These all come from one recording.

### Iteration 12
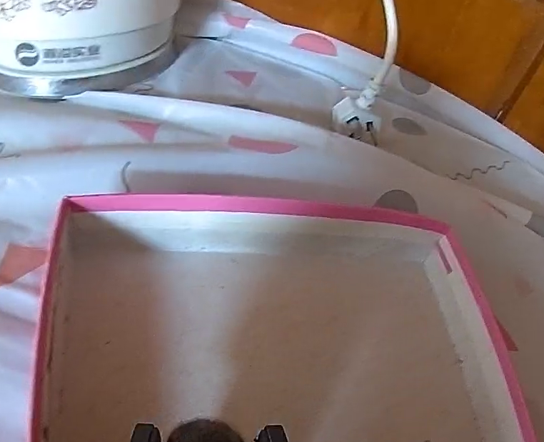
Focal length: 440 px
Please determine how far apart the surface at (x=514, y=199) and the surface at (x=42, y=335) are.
34.7 centimetres
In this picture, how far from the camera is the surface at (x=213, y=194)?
18.4 centimetres

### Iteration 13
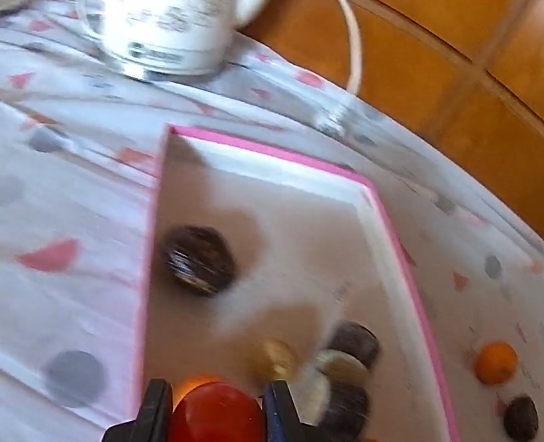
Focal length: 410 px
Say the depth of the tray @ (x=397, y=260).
30.6 centimetres
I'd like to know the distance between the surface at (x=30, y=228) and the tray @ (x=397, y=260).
26.1 centimetres
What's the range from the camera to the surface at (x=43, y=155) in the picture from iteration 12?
20.3 centimetres
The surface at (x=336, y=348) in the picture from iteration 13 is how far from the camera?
22.1 centimetres
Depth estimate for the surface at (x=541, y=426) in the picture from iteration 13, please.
30.7 centimetres
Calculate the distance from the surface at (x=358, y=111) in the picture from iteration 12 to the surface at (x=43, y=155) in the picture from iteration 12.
19.4 centimetres
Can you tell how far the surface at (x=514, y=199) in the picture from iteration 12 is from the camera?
32.6 centimetres
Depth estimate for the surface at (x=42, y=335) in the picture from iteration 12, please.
12.0 centimetres
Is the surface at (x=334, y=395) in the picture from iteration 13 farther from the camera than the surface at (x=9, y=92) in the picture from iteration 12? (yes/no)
no
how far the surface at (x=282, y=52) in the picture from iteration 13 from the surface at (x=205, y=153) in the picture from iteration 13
27.6 centimetres
